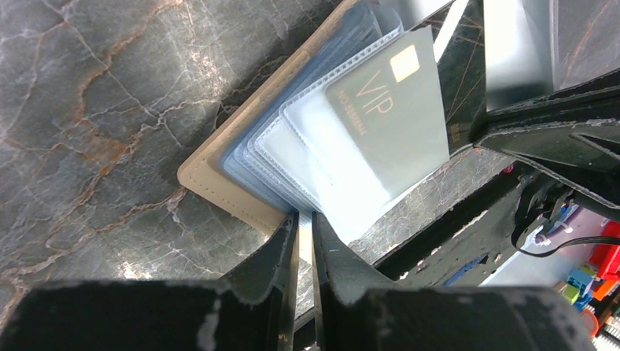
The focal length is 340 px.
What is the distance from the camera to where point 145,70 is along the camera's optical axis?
9.4cm

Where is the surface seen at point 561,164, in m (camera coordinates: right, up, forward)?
(0.118, 0.005, 0.160)

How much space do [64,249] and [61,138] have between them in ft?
0.12

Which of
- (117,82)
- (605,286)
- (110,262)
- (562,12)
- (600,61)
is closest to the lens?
(117,82)

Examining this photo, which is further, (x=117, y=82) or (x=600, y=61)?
(x=600, y=61)

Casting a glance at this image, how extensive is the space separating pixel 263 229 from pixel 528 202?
0.27 metres

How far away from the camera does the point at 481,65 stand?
0.443 ft

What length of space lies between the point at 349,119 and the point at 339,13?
0.04 m

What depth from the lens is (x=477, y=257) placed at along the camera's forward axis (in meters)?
0.31

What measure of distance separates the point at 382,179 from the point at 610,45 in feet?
0.86

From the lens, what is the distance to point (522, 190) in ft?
0.98

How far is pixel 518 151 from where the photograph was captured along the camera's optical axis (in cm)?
15.7

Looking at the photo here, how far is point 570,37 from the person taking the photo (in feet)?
0.73

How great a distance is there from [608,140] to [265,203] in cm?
14.1

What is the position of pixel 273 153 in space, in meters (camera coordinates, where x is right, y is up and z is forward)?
(-0.012, 0.007, 0.111)

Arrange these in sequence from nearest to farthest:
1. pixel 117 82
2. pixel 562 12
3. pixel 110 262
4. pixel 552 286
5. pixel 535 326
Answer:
1. pixel 535 326
2. pixel 117 82
3. pixel 110 262
4. pixel 562 12
5. pixel 552 286

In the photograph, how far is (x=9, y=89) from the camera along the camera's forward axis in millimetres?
80

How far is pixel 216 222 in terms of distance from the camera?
0.429ft

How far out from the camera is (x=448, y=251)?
0.27 metres

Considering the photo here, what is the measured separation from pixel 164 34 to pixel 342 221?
97 millimetres

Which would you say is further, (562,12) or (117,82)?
(562,12)

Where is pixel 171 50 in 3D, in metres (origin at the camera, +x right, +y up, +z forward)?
(-0.039, 0.035, 0.096)
